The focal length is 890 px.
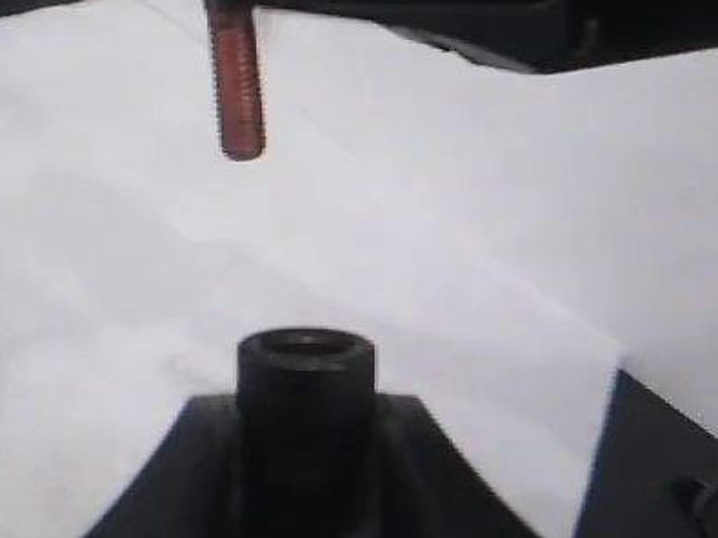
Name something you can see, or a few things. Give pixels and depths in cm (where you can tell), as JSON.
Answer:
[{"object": "upright sleeve", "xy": [306, 488], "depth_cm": 10.5}, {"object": "bolt", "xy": [239, 86]}]

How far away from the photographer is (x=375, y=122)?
83.0cm

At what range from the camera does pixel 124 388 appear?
0.503m

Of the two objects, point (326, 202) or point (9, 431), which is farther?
point (326, 202)

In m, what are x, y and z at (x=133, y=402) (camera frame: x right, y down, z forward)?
(-0.127, 0.075, 0.498)

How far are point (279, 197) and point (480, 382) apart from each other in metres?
0.212

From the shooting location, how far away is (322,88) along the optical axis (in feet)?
2.765

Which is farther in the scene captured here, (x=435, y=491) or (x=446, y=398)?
(x=446, y=398)

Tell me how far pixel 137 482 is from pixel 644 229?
0.709 meters

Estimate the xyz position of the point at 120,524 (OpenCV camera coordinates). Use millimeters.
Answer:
(-22, 24, 84)

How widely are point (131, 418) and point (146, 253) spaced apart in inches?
5.40

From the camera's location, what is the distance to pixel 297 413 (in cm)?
10.4

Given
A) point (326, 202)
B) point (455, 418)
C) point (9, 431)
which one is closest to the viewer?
point (9, 431)

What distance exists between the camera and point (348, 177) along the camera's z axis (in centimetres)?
78.4

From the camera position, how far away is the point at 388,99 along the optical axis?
81.7 centimetres

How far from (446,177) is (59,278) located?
1.296 ft

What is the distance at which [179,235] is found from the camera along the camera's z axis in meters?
0.619

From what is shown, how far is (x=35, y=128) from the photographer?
2.059 feet
